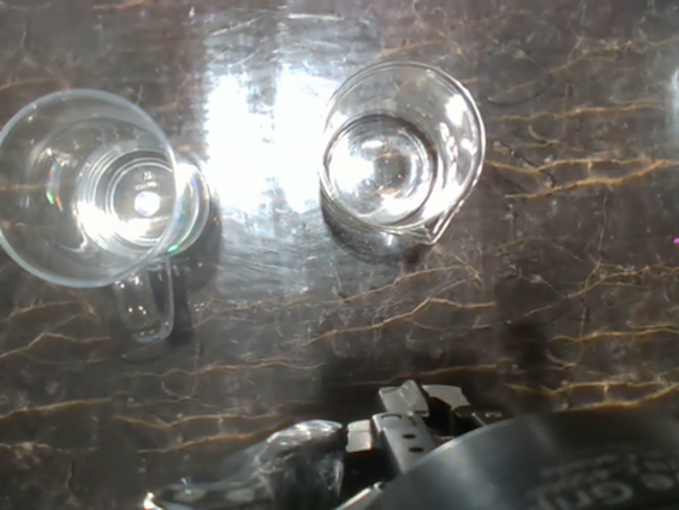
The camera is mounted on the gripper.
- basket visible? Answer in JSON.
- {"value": false}
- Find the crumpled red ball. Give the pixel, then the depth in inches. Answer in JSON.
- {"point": null, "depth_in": null}
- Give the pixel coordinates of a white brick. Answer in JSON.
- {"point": null}
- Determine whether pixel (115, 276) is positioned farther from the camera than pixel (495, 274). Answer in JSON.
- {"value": false}
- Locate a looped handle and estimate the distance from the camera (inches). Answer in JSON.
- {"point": [149, 299], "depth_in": 16.7}
